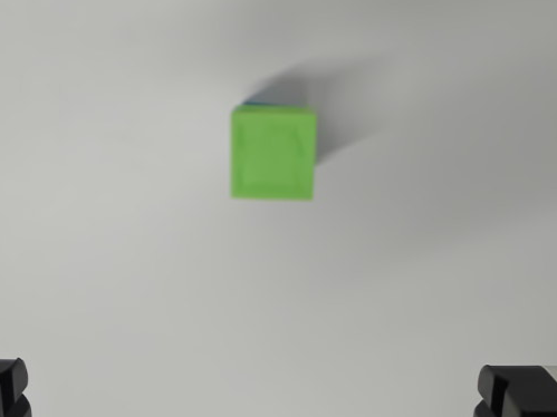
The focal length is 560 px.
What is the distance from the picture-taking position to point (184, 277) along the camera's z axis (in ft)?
1.610

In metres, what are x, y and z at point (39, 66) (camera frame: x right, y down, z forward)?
(-0.184, -0.110, 0.438)

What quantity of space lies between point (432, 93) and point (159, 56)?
0.214 metres

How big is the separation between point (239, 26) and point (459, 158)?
203 mm

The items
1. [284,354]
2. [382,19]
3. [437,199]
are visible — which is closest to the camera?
[382,19]

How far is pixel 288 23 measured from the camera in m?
0.433

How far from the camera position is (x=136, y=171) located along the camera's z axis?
0.463m

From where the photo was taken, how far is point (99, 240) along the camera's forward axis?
480 millimetres

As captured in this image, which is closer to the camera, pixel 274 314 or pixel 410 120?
pixel 410 120

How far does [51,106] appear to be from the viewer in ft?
1.467

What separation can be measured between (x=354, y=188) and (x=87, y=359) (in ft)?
0.943

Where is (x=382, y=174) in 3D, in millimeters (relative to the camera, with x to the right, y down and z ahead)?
(85, -28, 466)

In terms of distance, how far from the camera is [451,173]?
18.37 inches

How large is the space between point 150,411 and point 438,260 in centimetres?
30.1

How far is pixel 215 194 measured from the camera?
1.541ft

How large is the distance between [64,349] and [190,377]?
11.8 cm

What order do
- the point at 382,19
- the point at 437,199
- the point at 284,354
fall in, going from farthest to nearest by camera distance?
the point at 284,354 > the point at 437,199 > the point at 382,19

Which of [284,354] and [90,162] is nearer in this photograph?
[90,162]

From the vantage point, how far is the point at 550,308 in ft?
1.652

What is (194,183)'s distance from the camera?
467mm

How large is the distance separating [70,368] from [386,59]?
38.7cm

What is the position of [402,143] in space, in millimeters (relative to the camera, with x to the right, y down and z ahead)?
(99, -52, 459)
